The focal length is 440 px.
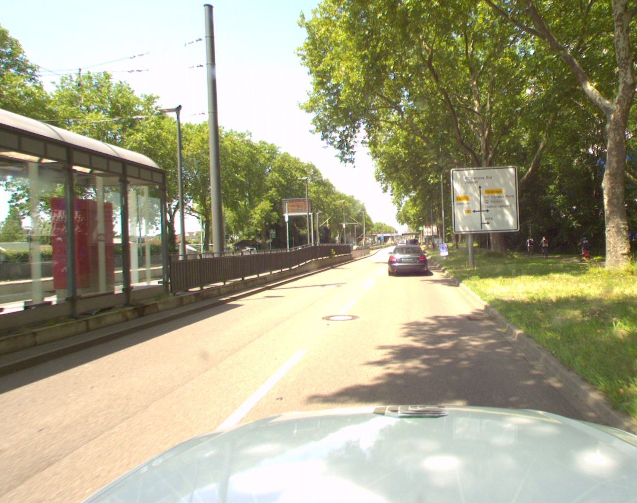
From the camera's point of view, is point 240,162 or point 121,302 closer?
point 121,302

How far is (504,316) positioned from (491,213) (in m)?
14.2

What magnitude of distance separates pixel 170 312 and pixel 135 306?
901 mm

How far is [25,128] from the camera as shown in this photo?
301 inches

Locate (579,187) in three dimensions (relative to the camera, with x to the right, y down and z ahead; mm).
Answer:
(27825, -6737, 42204)

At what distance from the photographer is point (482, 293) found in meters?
10.8

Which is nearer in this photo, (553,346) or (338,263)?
(553,346)

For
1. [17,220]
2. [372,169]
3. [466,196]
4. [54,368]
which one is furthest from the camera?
[372,169]

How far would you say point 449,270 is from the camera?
19698 millimetres

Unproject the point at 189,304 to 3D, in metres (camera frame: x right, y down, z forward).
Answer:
(-2.93, 1.23, 11.33)

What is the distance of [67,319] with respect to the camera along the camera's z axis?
8045 millimetres

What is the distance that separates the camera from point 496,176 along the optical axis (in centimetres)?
2039

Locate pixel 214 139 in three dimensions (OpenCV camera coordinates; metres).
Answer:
(-3.06, -3.43, 14.43)

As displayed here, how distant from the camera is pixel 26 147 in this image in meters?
7.38

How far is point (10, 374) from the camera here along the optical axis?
6099 mm

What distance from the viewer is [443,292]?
13.0 meters

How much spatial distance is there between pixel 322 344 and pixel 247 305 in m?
5.15

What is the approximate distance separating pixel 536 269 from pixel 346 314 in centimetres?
1004

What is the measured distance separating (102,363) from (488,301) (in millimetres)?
7339

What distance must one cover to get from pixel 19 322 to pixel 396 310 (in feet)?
21.5

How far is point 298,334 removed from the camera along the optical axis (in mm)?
7681

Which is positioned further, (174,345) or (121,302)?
(121,302)

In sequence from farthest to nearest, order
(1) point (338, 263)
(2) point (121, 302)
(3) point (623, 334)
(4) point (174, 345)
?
1. (1) point (338, 263)
2. (2) point (121, 302)
3. (4) point (174, 345)
4. (3) point (623, 334)
